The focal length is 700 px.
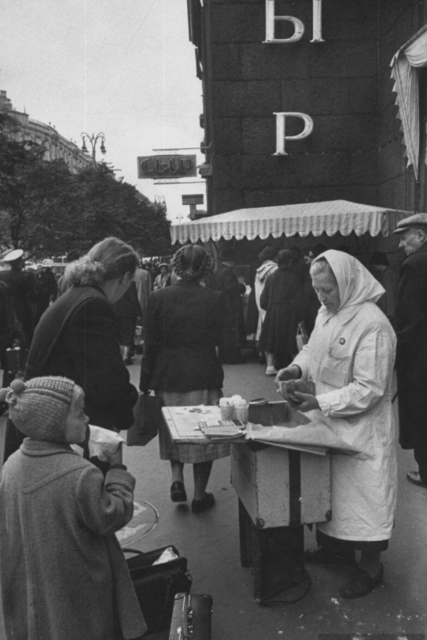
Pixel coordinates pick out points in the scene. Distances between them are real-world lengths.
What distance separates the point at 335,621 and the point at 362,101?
1235 centimetres

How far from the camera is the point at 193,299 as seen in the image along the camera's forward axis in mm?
4887

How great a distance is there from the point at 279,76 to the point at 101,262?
11.5 meters

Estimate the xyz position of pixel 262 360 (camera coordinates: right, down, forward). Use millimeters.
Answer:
(810, 668, 11586)

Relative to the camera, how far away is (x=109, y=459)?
2.73 metres

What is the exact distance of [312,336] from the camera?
3.88m

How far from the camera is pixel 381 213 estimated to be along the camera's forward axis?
10.6 metres

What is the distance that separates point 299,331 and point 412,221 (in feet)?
15.8

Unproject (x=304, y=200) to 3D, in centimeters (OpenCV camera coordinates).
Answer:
(186, -246, 1431)

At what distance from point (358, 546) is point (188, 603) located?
3.47 ft

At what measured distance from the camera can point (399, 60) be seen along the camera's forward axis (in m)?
8.13

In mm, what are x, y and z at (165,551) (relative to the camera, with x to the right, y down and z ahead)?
(-228, 1098, 3301)

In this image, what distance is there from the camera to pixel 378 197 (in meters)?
14.3

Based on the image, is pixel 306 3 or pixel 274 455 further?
pixel 306 3

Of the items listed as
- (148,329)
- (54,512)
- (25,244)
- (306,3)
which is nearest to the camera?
(54,512)

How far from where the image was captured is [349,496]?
11.4 feet

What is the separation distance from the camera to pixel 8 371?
24.6ft

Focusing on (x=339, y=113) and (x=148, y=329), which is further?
(x=339, y=113)

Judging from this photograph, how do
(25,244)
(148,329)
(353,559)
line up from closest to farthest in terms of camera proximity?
(353,559), (148,329), (25,244)

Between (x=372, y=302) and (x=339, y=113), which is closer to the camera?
(x=372, y=302)

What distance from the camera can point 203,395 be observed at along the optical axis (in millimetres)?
4941

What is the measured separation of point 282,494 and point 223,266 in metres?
8.95

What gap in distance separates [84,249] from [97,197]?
3.74 meters
